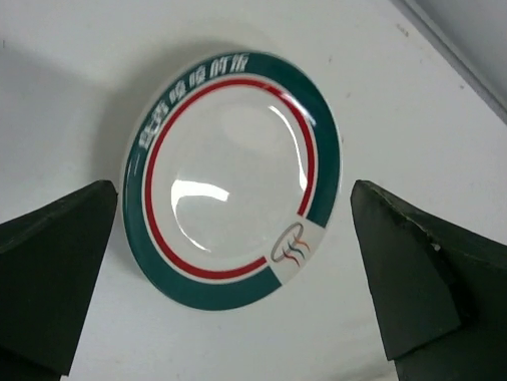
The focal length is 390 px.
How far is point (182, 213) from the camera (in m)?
0.291
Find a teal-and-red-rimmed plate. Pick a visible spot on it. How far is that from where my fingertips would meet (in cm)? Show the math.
Where the fingertips would meet: pixel (230, 189), depth ≈ 14.9 cm
Teal-and-red-rimmed plate: pixel (233, 169), depth ≈ 31.1 cm
Ahead = object depth - fingertip depth = 31.1 - 14.9 = 16.2 cm
Right of the fingertips ≈ -0.4 cm
Down from the fingertips ≈ 0.3 cm
Straight-line distance = sqrt(ahead^2 + right^2 + down^2) = sqrt(16.2^2 + (-0.4)^2 + 0.3^2) = 16.2 cm
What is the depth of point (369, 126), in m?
0.417
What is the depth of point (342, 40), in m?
0.377
